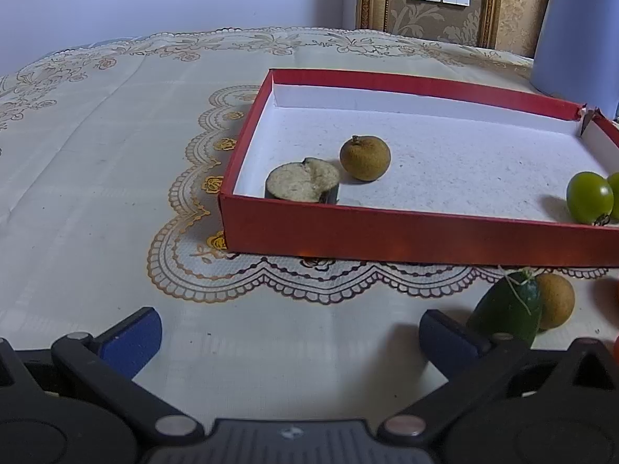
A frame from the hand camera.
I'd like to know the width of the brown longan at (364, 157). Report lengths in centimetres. Around 3.0 centimetres, I'd say.
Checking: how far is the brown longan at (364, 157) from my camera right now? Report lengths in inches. About 8.5 inches from the camera.
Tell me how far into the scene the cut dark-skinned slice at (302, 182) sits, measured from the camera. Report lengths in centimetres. Estimated at 17.3 centimetres.
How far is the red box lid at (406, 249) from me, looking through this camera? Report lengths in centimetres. About 17.1 centimetres from the camera.
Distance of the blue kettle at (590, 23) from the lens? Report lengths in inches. The camera is 12.9 inches from the blue kettle at (590, 23).
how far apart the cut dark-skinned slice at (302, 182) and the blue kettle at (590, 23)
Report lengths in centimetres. approx 45.0 centimetres
